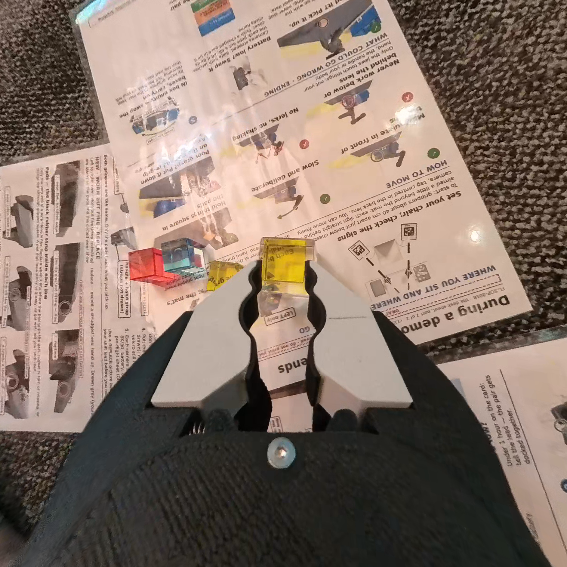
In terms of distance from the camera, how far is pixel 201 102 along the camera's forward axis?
23.2 centimetres

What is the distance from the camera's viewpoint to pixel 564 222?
16.9 centimetres

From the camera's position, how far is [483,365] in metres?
0.17

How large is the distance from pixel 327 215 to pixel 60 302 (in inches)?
10.84

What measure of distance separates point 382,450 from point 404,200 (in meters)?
0.19

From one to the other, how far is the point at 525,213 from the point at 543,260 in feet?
0.12

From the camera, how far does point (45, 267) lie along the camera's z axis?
251mm

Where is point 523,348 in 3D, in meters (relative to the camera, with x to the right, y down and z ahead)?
(0.166, 0.045, 0.167)

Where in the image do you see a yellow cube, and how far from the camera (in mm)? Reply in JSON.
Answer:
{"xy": [284, 262], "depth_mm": 143}

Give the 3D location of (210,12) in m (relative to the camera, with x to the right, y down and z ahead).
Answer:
(-0.071, -0.264, 0.237)

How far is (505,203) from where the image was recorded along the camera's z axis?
0.18 meters

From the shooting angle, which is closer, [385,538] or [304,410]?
[385,538]

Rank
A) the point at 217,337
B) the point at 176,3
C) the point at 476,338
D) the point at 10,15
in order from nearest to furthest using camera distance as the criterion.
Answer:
the point at 217,337 → the point at 476,338 → the point at 176,3 → the point at 10,15

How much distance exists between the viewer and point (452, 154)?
0.19 m

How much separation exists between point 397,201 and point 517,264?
95 millimetres

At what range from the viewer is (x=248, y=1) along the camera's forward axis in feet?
0.75

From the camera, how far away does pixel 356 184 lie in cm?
19.9

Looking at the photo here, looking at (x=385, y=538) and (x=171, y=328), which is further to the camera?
(x=171, y=328)
